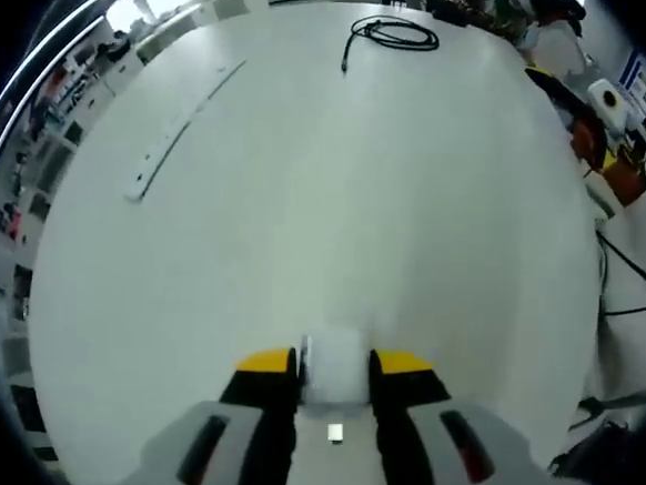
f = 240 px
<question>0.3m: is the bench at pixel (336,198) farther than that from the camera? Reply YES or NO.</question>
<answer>NO</answer>
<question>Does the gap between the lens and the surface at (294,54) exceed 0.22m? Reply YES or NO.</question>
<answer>YES</answer>
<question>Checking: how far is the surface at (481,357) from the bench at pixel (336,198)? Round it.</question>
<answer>about 0.18m</answer>
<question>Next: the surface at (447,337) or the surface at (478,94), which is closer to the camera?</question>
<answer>the surface at (447,337)</answer>
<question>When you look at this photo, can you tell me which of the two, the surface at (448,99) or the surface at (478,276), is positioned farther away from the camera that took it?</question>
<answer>the surface at (448,99)</answer>
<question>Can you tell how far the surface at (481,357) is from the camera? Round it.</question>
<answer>about 0.14m</answer>
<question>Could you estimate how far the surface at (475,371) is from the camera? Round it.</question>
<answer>about 0.13m</answer>
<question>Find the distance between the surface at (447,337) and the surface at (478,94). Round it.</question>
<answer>about 0.31m</answer>
